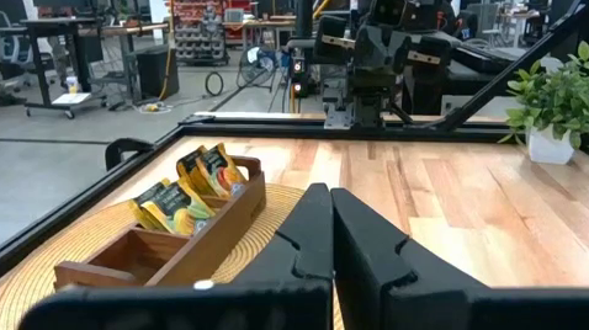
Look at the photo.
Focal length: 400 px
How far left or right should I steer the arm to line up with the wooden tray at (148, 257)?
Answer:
0.150 m left
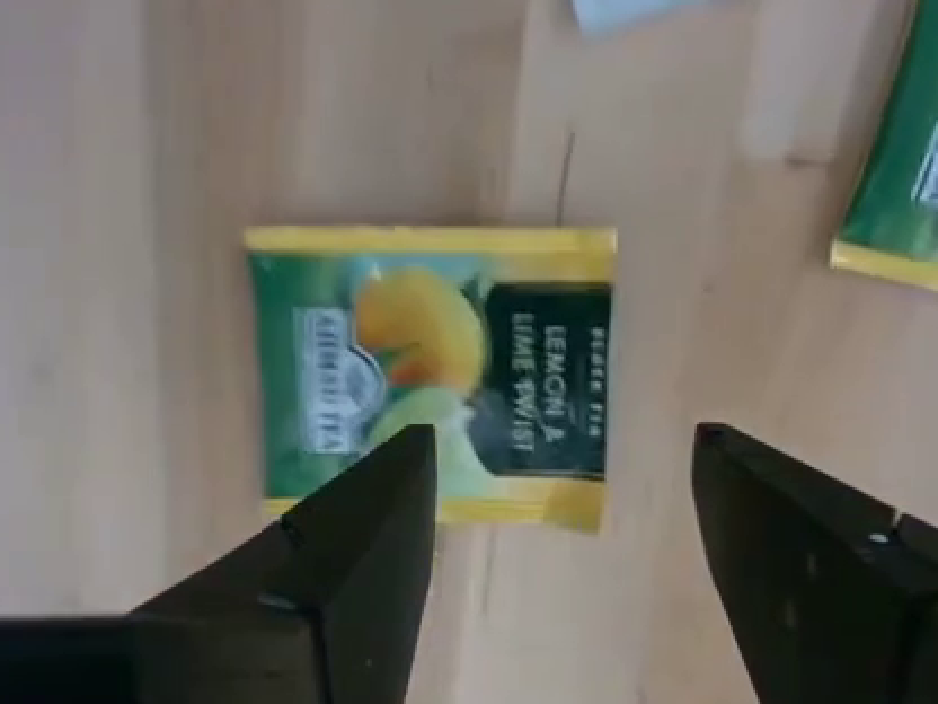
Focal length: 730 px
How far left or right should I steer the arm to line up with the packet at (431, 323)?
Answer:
0.027 m left
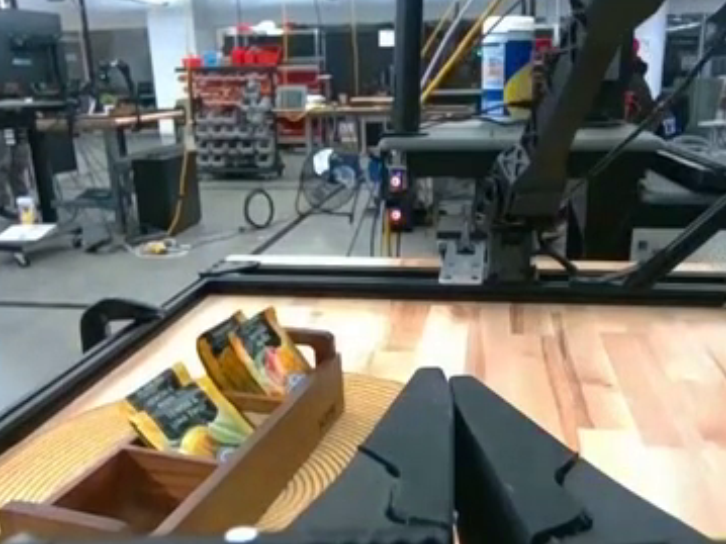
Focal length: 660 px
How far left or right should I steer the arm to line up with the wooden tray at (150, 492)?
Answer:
0.156 m left
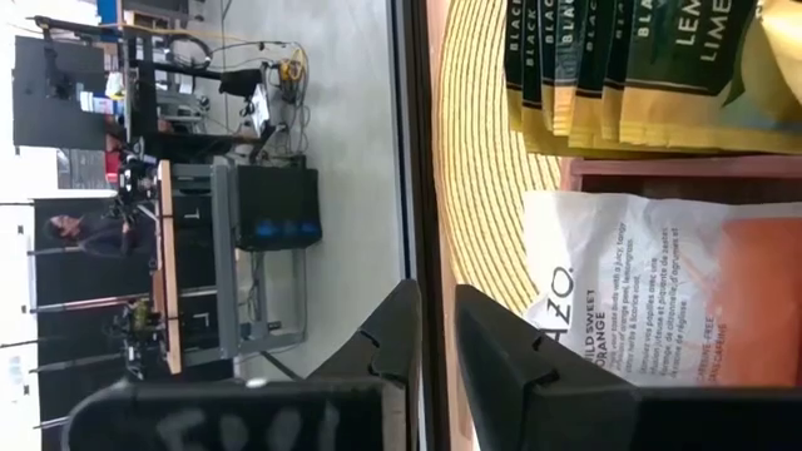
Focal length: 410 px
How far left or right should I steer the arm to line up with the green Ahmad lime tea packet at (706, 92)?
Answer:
0.054 m right
